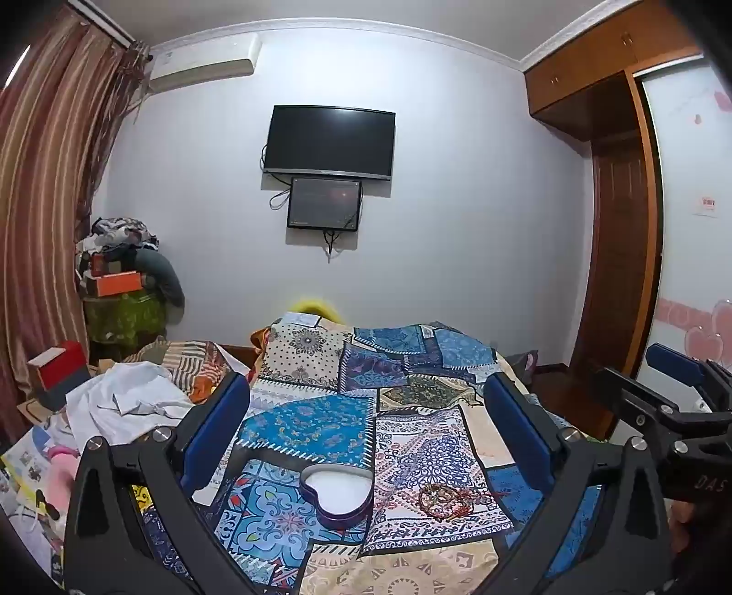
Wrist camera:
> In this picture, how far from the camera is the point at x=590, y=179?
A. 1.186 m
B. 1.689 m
B
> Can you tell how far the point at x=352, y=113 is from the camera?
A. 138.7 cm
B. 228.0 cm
A
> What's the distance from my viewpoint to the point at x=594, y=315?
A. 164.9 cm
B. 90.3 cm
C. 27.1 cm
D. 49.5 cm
A
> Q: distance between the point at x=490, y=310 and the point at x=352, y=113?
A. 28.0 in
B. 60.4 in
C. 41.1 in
B
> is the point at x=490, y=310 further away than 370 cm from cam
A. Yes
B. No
B
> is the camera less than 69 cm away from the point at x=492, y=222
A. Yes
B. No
B
